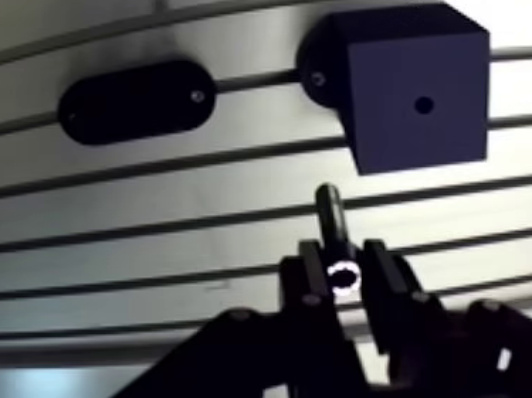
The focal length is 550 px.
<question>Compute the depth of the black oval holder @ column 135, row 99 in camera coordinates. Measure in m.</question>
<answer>0.33 meters</answer>
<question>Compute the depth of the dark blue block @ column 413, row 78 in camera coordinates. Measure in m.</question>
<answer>0.26 meters</answer>
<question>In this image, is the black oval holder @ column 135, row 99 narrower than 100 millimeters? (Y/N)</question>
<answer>Y</answer>
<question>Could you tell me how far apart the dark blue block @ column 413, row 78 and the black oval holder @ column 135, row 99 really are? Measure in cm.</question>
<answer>17 centimeters</answer>
